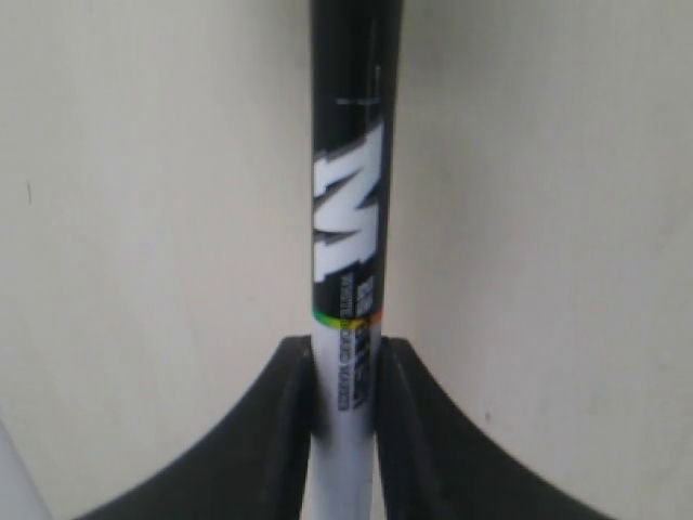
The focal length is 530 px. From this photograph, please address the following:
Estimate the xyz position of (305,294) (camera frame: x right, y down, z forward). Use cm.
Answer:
(-1.2, 1.8, 16.5)

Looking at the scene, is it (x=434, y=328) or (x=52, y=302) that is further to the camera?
(x=52, y=302)

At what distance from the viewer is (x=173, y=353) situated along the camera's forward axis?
0.197 m

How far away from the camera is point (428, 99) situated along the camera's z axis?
5.11 inches

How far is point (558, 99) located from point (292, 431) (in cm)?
9.0

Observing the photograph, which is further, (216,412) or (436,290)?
(216,412)

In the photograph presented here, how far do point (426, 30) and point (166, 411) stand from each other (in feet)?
0.558

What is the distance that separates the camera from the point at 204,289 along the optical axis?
179mm

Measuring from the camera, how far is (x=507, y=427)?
0.158 metres

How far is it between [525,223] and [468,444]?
7.1 cm

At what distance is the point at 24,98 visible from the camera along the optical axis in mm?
177

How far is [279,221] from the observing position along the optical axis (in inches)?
6.21

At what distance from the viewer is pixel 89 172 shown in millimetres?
179

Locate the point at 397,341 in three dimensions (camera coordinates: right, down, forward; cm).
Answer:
(1.1, 2.3, 11.4)

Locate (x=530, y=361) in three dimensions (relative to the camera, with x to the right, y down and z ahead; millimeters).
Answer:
(51, 34, 147)

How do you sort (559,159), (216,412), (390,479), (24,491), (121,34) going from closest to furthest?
(390,479), (559,159), (121,34), (216,412), (24,491)

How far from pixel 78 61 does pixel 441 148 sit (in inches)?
4.47

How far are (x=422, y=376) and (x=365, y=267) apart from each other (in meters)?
0.024

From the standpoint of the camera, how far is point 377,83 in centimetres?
7.8

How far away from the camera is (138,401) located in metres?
0.215

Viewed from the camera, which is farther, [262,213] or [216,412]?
[216,412]

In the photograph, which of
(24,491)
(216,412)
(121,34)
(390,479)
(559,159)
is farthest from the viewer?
(24,491)

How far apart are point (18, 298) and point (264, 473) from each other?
19.6 centimetres
